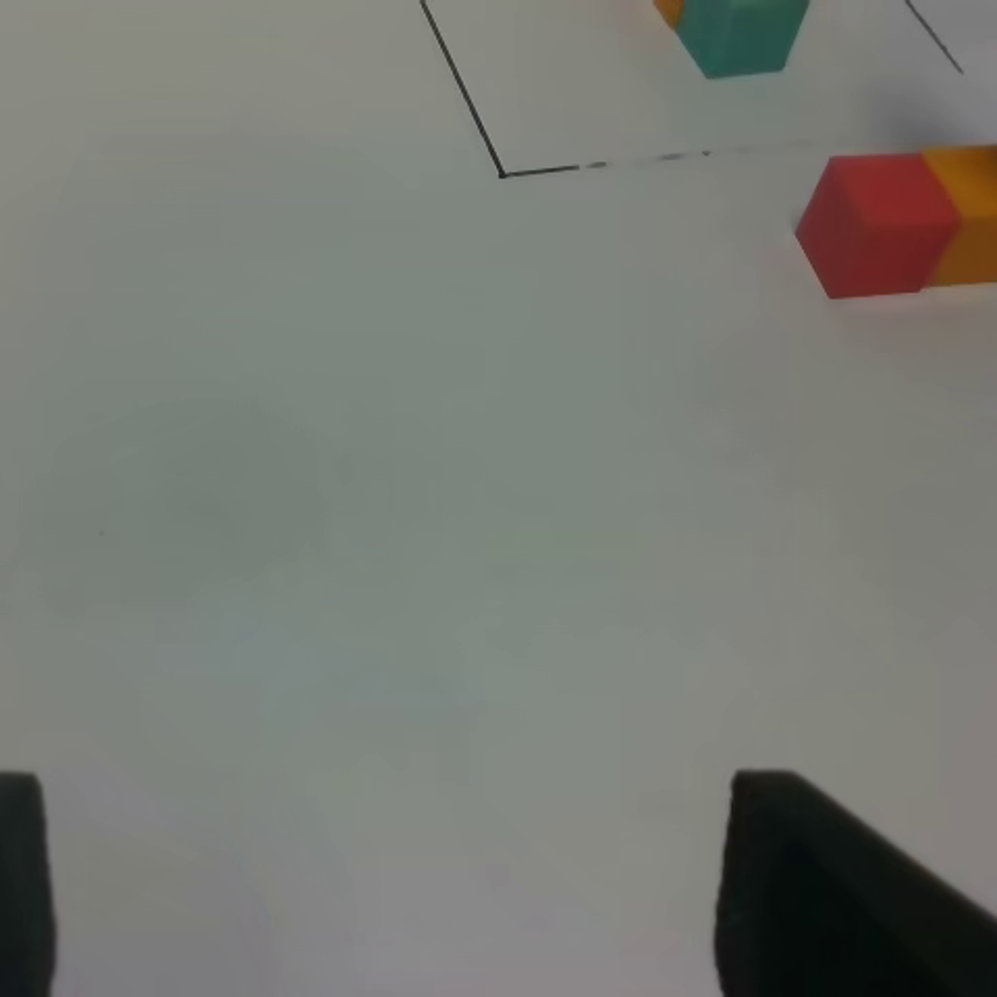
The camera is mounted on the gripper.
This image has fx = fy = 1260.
[INFO] width across the red block at (x=881, y=219): 6.0 cm
[INFO] the teal cube or the red block at (x=881, y=219) farther away: The teal cube
